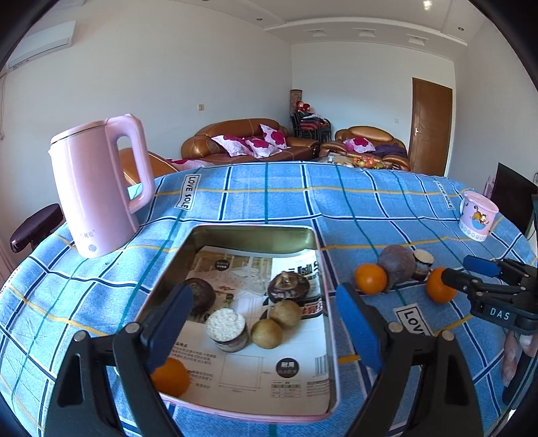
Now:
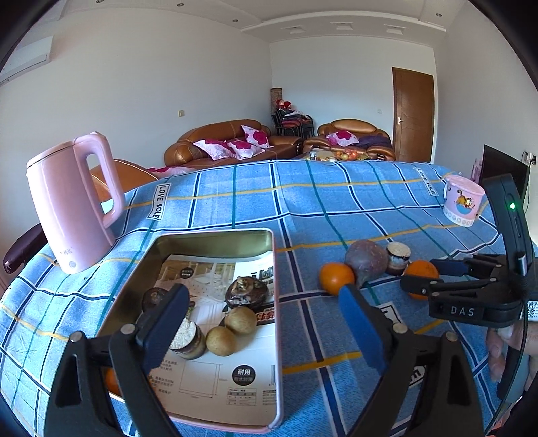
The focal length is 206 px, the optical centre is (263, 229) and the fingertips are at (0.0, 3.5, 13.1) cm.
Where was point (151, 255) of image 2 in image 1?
[187, 245]
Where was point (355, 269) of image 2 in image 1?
[388, 271]
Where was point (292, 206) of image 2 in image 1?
[323, 207]
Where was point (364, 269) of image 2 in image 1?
[396, 271]
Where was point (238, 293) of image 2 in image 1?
[283, 287]
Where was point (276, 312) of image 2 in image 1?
[321, 306]
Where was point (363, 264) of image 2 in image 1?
[396, 266]
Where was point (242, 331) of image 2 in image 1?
[289, 324]
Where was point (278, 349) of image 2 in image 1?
[333, 340]
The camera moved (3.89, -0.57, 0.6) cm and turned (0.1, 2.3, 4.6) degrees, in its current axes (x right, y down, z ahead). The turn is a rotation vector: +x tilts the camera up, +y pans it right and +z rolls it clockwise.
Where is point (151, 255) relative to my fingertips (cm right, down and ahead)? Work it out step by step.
Match in image 1: (187, 245)
Lens distortion: too large to triangulate
Depth ≈ 22.1 cm
Right of the camera ≈ -13.4 cm
Down from the camera ≈ 3.1 cm
Offset = (right, down, depth) - fingertips = (-13.4, 3.1, 22.1) - (0.0, 3.5, 13.1) = (-13.4, -0.4, 9.0) cm
Between the fingers? no
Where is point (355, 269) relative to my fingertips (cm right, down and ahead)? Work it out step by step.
Match in image 1: (388, 271)
Lens distortion: too large to triangulate
Depth ≈ 19.5 cm
Right of the camera ≈ 9.6 cm
Down from the camera ≈ 4.1 cm
Offset = (right, down, depth) - fingertips = (9.6, 4.1, 19.5) - (0.0, 3.5, 13.1) = (9.6, 0.6, 6.4) cm
Between the fingers? no
